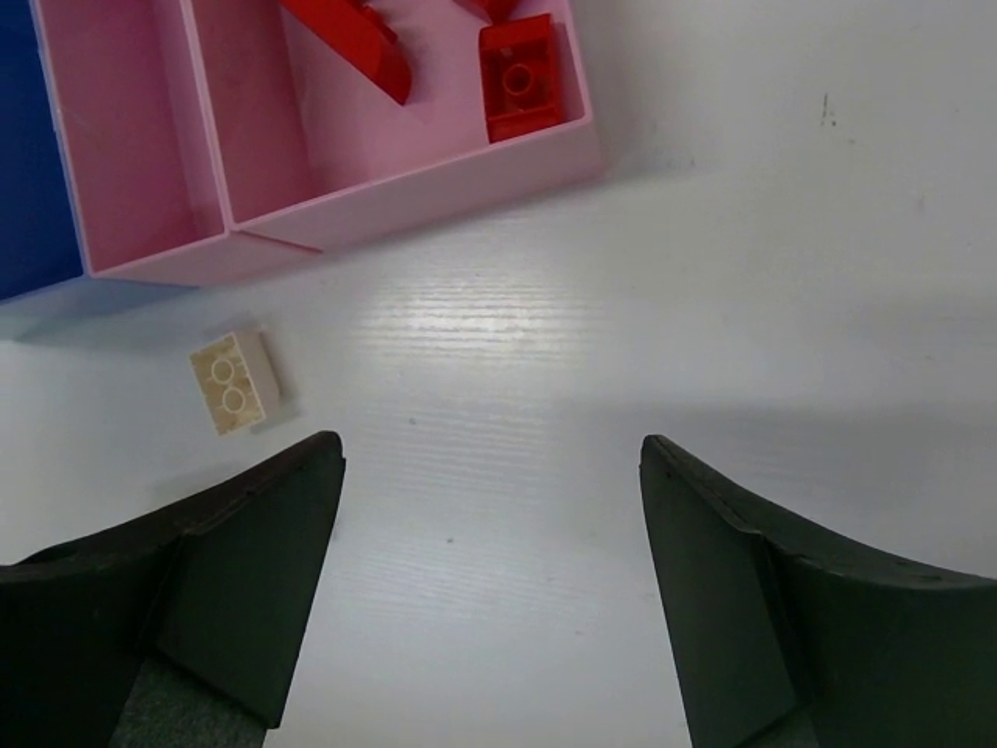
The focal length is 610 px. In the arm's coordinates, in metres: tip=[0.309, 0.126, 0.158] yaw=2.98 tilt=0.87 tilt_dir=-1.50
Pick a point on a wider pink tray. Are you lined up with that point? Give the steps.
Wider pink tray: pixel (234, 155)
Spot straight below the gripper: (580, 403)
Error right in the image ~ -0.132 m
Error up in the image ~ 0.104 m
Image right, in the arm's axes = (cos(yaw), sin(yaw)) = (cos(2.98), sin(2.98)) = (-0.987, 0.161)
Image up, in the arm's axes = (-sin(yaw), cos(yaw)) = (-0.161, -0.987)
Move = error right * image right + error up * image up = -0.132 * (-0.987, 0.161) + 0.104 * (-0.161, -0.987) = (0.114, -0.124) m
Goal = tip + move = (0.309, 0.126) + (0.114, -0.124) = (0.423, 0.002) m
Distance to move = sqrt(0.114**2 + (-0.124)**2) = 0.168 m
Lined up (within 0.02 m)? 0.168 >= 0.02, so no
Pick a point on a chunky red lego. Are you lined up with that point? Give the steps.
Chunky red lego: pixel (351, 27)
Spot straight below the gripper: (580, 403)
Error right in the image ~ -0.094 m
Error up in the image ~ 0.164 m
Image right, in the arm's axes = (cos(yaw), sin(yaw)) = (cos(2.98), sin(2.98)) = (-0.987, 0.161)
Image up, in the arm's axes = (-sin(yaw), cos(yaw)) = (-0.161, -0.987)
Move = error right * image right + error up * image up = -0.094 * (-0.987, 0.161) + 0.164 * (-0.161, -0.987) = (0.066, -0.177) m
Goal = tip + move = (0.309, 0.126) + (0.066, -0.177) = (0.375, -0.051) m
Distance to move = sqrt(0.066**2 + (-0.177)**2) = 0.189 m
Lined up (within 0.02 m)? 0.189 >= 0.02, so no
